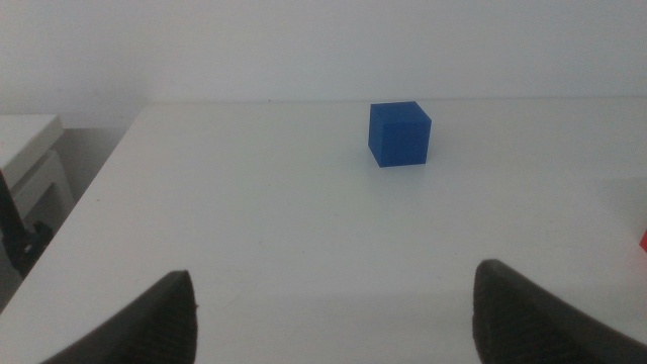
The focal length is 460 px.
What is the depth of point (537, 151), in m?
0.514
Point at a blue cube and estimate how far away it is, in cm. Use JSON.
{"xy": [398, 131], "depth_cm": 46.0}
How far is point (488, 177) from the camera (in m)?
0.467
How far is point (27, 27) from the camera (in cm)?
56.5
